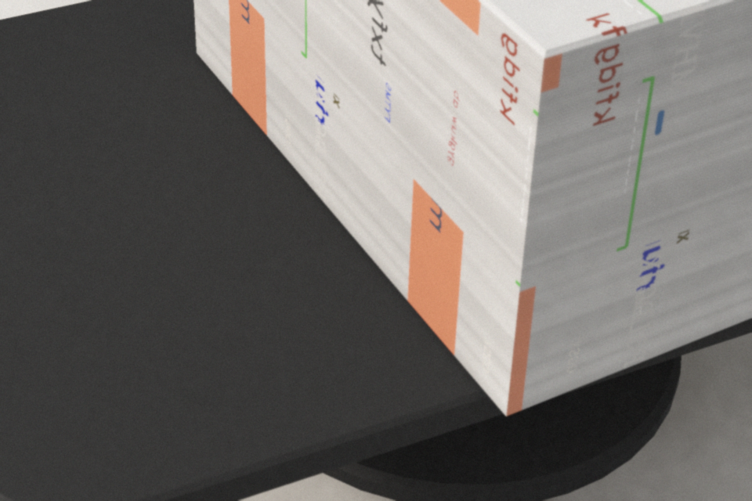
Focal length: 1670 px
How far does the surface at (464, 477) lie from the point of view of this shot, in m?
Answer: 0.37 m
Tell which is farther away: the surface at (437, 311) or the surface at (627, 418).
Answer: the surface at (627, 418)
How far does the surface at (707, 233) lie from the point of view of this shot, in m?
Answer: 0.30 m
